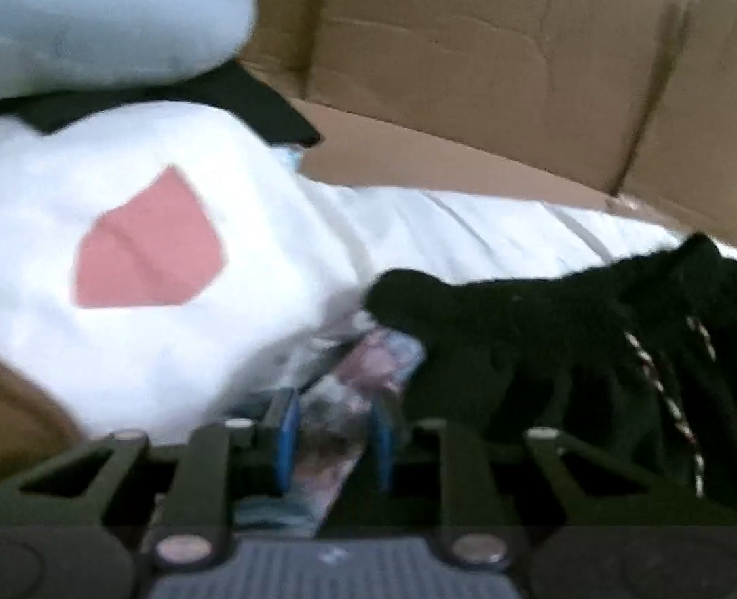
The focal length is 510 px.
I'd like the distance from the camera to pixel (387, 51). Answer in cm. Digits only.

36.1

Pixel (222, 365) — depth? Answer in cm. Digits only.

17.5

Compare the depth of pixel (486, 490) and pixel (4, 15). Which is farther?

pixel (4, 15)

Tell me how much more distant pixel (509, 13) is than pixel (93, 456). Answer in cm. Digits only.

26.0

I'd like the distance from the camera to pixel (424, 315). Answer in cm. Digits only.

18.8

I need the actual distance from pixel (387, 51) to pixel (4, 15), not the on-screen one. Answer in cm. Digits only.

28.2

